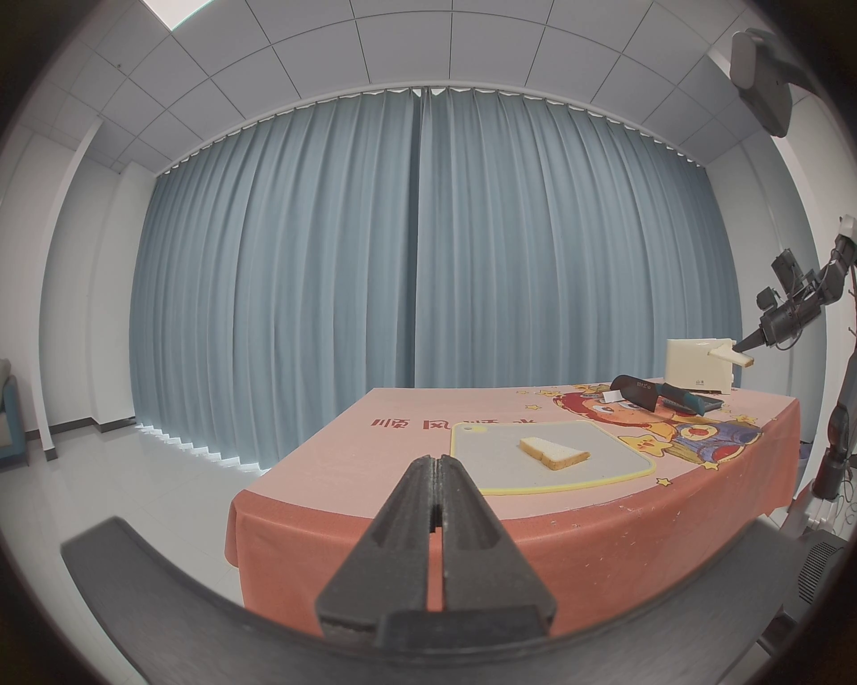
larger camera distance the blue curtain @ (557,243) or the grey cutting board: blue curtain
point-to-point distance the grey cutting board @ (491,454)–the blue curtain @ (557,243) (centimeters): 136.2
